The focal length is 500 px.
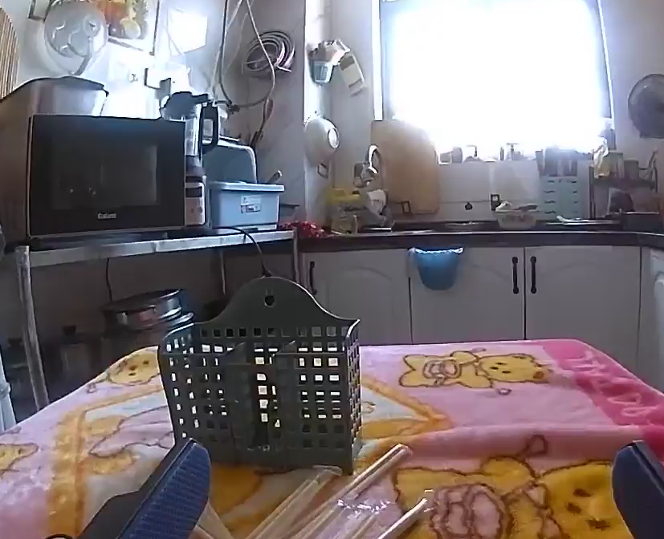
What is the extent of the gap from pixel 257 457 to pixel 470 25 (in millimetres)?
2434

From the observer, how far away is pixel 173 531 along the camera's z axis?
0.092 metres

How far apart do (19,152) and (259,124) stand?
4.522 feet

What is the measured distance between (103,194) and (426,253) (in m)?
1.036

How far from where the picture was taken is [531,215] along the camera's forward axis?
6.205ft

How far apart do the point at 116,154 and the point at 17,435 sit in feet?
2.289

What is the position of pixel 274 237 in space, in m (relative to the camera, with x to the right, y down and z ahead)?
(-0.201, -0.115, 1.727)

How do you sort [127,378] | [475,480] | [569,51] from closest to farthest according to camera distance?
[475,480] < [127,378] < [569,51]

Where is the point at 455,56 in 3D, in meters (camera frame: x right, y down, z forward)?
(0.587, -1.093, 2.281)

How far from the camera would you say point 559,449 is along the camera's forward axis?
1.247ft

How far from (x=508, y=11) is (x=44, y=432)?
2552 mm

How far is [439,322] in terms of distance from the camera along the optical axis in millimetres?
1726

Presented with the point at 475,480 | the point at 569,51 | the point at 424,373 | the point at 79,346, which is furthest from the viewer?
the point at 569,51

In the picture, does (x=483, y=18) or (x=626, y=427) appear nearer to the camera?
(x=626, y=427)

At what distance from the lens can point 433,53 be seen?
232.3cm

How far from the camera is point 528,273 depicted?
5.199 ft

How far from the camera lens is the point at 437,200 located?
7.416ft

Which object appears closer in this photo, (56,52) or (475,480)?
(475,480)

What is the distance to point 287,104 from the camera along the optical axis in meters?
2.179

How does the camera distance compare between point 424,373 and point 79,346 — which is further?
point 79,346

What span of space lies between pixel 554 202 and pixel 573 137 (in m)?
0.358

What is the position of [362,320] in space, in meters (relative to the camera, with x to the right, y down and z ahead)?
(0.114, 0.191, 1.845)

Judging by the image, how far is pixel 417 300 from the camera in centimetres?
174.9
